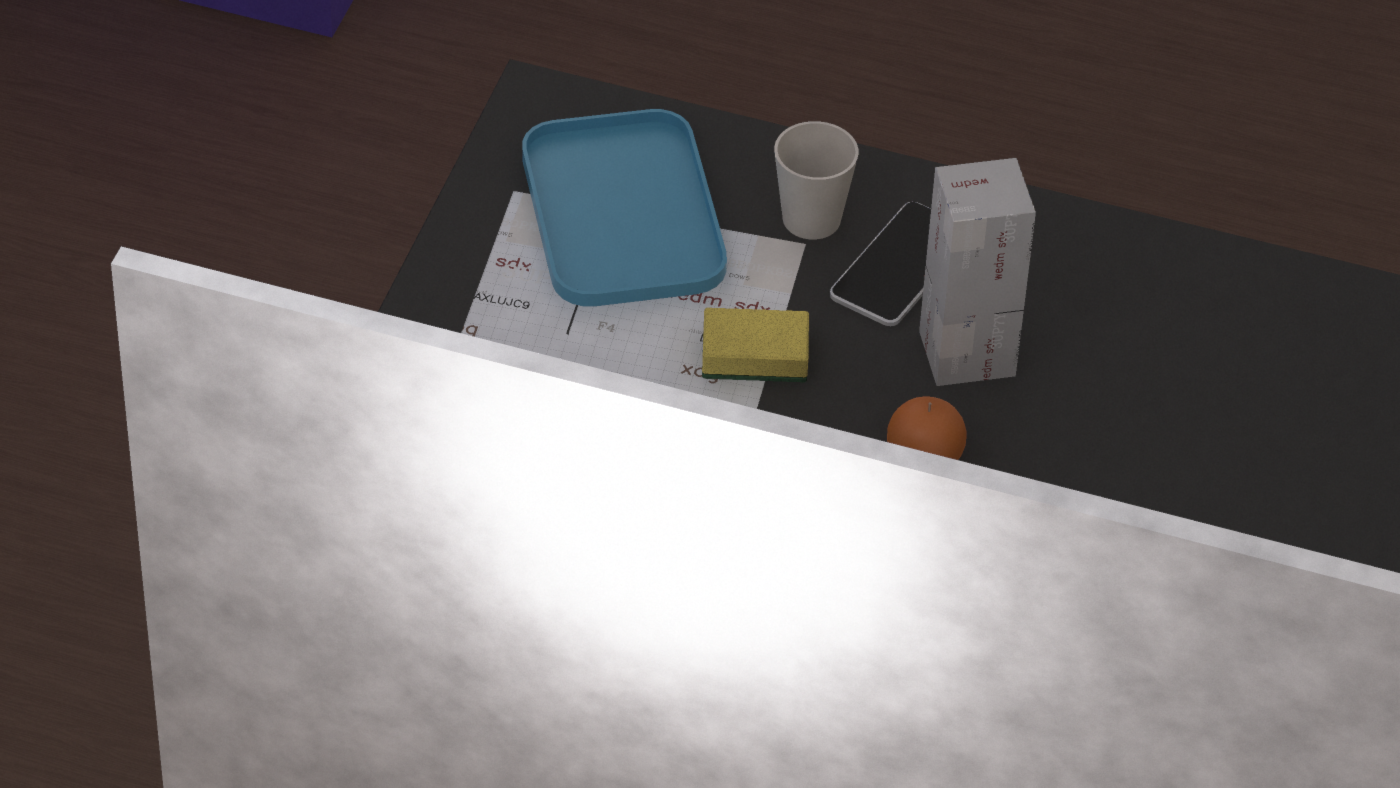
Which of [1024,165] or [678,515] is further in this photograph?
[1024,165]

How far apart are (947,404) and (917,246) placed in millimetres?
263

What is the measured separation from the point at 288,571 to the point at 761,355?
2.099 feet

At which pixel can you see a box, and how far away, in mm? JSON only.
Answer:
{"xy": [976, 271], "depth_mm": 3924}

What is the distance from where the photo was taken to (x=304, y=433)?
3404 mm

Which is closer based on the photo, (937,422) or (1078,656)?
(1078,656)

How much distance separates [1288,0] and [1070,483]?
1.576 meters

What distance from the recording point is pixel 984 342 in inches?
157.38

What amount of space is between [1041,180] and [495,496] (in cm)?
186.8

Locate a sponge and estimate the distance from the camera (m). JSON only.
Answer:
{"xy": [755, 345], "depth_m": 4.013}

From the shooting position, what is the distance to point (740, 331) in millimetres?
4025

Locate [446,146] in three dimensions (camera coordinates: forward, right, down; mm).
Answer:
(5140, -304, -297)

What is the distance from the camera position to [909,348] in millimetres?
4063

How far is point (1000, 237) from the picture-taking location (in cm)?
389.7

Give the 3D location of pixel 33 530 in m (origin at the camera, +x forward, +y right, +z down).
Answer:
(4.708, -0.732, 0.150)

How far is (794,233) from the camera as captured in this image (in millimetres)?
4160

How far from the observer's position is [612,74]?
523.5 cm

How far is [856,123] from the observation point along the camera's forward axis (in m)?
5.189

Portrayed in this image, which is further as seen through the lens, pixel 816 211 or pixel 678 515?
pixel 816 211
